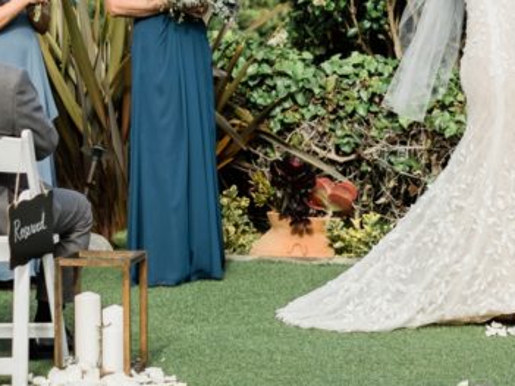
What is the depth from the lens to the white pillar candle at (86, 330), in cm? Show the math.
Edges: (87, 291), (87, 370)
Physical span across the view ≈ 28.2 cm
Span in pixels = 370 - 291 = 79 px
Focal length ≈ 1580 px
Depth = focal length × physical span / span in pixels = 1580 × 28.2 / 79 = 564.0 cm
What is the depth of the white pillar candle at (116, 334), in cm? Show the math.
Edges: (114, 304), (114, 373)
Physical span across the view ≈ 24.9 cm
Span in pixels = 373 - 304 = 69 px
Depth = focal length × physical span / span in pixels = 1580 × 24.9 / 69 = 570.2 cm
